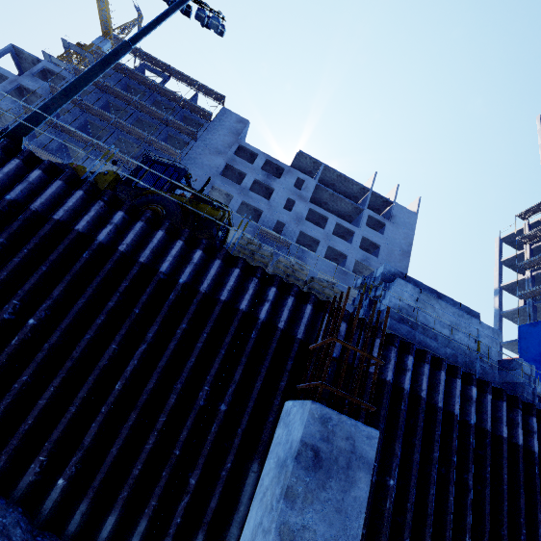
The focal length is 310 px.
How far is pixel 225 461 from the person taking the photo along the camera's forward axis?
590 centimetres

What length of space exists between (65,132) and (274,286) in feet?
123

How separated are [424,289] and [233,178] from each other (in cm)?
3517

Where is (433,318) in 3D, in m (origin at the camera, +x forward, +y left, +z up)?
(9.57, -5.08, -1.47)

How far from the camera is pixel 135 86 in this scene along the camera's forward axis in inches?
1553

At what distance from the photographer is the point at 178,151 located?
35.4 meters

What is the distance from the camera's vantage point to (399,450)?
23.0 feet

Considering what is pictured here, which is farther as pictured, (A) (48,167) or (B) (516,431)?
(B) (516,431)

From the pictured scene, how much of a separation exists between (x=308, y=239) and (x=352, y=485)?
38.5 metres

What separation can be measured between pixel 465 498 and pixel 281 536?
7.50m

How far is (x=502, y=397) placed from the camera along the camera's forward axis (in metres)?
8.35

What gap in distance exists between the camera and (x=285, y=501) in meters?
2.06

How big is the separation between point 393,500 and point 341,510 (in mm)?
5889

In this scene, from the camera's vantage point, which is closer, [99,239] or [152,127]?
[99,239]

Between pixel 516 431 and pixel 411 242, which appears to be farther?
pixel 411 242

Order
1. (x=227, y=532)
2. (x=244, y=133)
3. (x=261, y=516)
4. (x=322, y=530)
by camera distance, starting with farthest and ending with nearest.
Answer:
1. (x=244, y=133)
2. (x=227, y=532)
3. (x=261, y=516)
4. (x=322, y=530)

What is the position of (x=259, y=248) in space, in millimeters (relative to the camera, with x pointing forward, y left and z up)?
(9607, 343, 686)

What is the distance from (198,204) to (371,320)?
9637 mm

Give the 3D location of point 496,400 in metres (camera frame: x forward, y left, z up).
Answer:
(8.35, -6.13, -3.53)

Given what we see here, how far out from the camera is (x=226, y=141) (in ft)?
132

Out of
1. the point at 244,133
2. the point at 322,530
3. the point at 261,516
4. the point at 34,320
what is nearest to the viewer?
the point at 322,530

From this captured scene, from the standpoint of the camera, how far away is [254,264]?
9.08 m

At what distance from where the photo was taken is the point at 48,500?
16.3 ft
